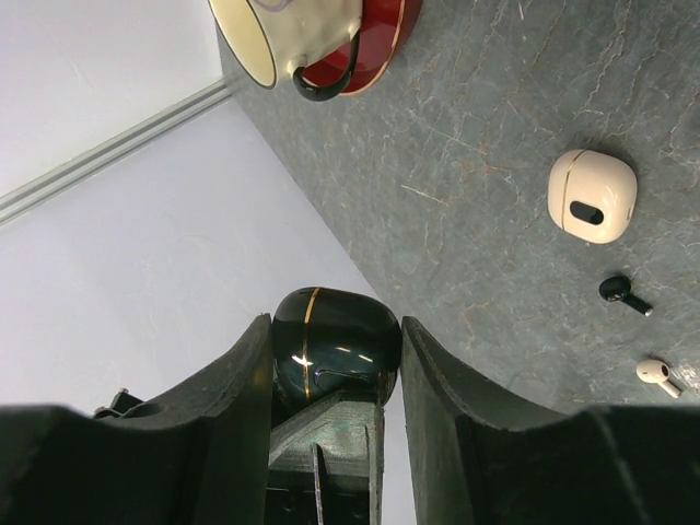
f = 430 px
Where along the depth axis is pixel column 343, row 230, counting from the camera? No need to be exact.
71 cm

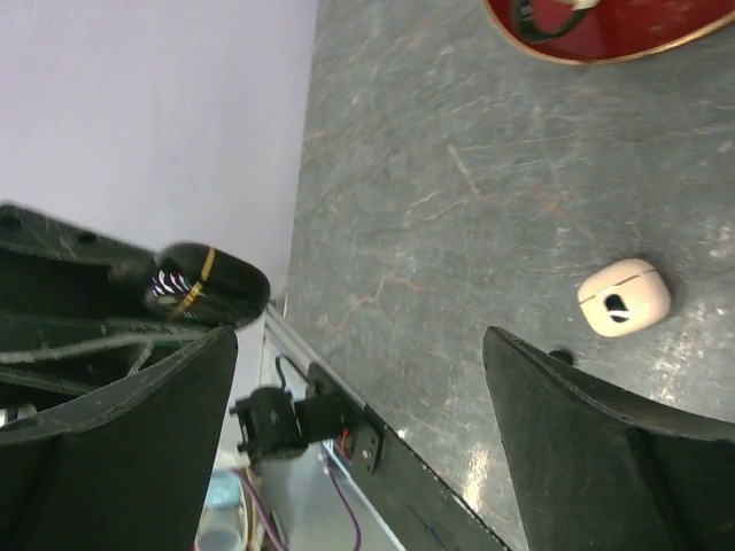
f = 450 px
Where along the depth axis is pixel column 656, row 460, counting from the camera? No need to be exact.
6 cm

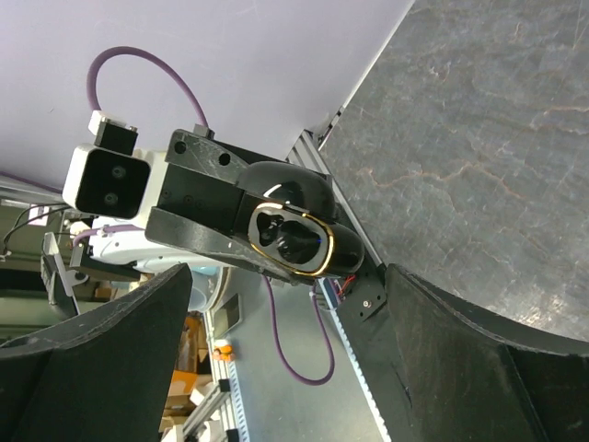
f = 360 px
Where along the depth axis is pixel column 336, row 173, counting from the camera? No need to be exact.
64 cm

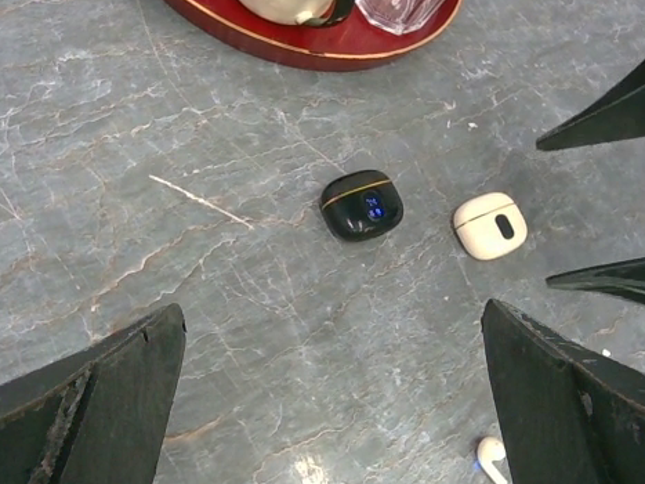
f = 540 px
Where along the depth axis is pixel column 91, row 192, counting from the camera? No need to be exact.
31 cm

